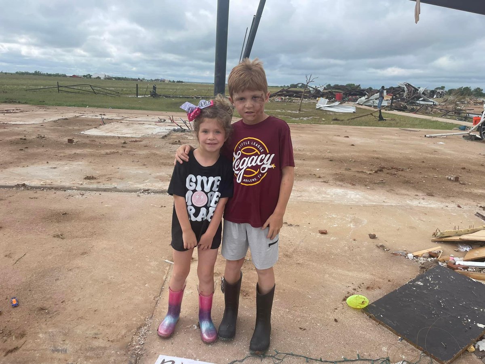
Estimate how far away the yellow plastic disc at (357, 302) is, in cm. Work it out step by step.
Endpoints: (345, 300), (368, 302)
Physical size ≈ 18.3 cm
Size in pixels = √((368 − 345)² + (302 − 300)²) = 23 px
Focal length ≈ 310 px
Distance = focal length × physical size / size in pixels = 310 × 18.3 / 23 = 246.7 cm
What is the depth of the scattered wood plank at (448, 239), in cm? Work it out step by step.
Endpoints: (430, 240), (460, 239)
Physical size ≈ 33.8 cm
Size in pixels = √((460 − 430)² + (240 − 239)²) = 30 px
Distance = focal length × physical size / size in pixels = 310 × 33.8 / 30 = 349.3 cm
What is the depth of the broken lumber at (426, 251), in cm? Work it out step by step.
Endpoints: (412, 255), (441, 248)
Physical size ≈ 31.3 cm
Size in pixels = √((441 − 412)² + (255 − 248)²) = 30 px
Distance = focal length × physical size / size in pixels = 310 × 31.3 / 30 = 323.4 cm
